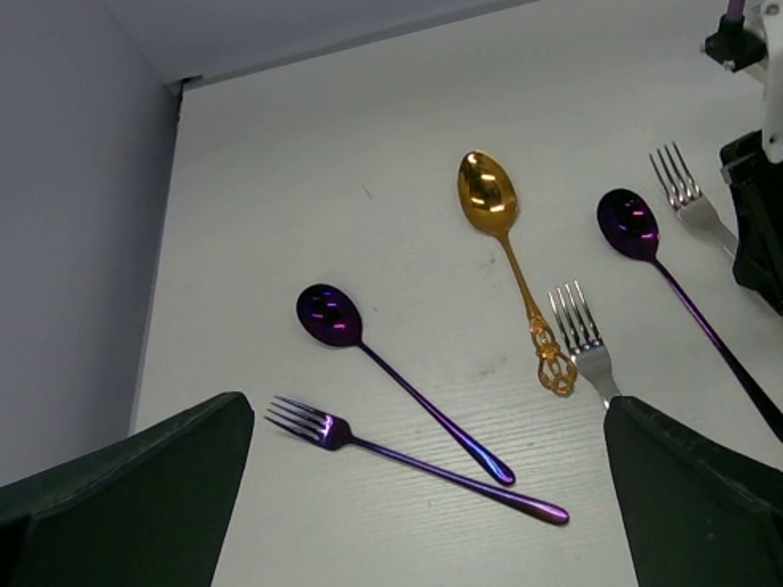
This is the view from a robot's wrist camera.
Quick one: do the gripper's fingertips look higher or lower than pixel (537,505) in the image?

higher

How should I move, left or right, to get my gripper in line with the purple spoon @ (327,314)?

left

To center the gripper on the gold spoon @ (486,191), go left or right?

right

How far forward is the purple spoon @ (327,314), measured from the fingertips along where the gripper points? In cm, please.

around 21.7 cm

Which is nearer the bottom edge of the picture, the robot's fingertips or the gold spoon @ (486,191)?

the robot's fingertips

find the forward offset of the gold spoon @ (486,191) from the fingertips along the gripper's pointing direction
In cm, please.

around 29.7 cm

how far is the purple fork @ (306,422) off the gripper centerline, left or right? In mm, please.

96 mm to the left

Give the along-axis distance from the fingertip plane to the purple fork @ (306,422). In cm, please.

around 14.8 cm

